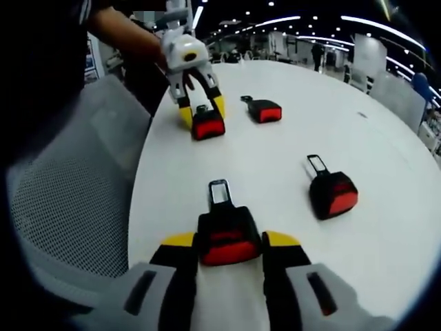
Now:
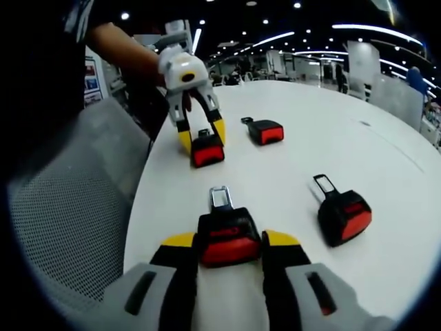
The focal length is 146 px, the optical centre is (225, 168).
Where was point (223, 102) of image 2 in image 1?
[222, 79]
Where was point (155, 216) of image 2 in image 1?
[157, 187]
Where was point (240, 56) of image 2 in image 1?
[242, 35]
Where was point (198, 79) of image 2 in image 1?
[199, 59]
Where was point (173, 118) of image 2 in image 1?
[174, 95]
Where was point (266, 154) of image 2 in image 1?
[263, 131]
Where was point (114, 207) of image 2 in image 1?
[116, 180]
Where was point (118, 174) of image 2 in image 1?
[119, 148]
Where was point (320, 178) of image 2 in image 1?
[313, 158]
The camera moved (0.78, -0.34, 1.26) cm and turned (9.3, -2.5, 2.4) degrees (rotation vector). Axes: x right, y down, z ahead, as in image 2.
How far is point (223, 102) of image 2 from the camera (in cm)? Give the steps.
In image 1: (222, 79)
Lens distortion: too large to triangulate
Depth ≈ 61.4 cm
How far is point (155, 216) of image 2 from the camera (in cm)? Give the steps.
In image 1: (157, 187)
Lens distortion: too large to triangulate
Depth ≈ 16.0 cm
